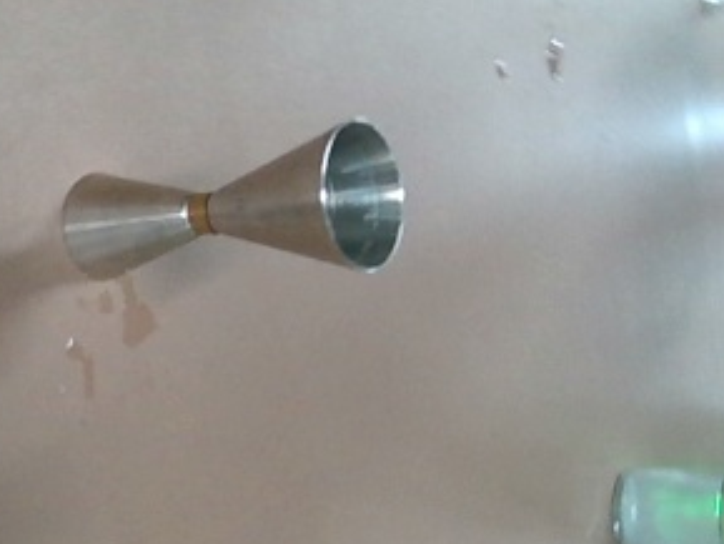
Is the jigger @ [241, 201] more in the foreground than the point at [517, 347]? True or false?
True.

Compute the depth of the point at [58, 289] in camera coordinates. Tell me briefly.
The depth at the point at [58, 289] is 34.8 cm.

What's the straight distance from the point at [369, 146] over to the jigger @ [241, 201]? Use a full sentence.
As the crow flies, the point at [369, 146] to the jigger @ [241, 201] is 4.5 cm.

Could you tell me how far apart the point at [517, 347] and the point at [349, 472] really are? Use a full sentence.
In the real scene, the point at [517, 347] and the point at [349, 472] are separated by 23.9 cm, point to point.

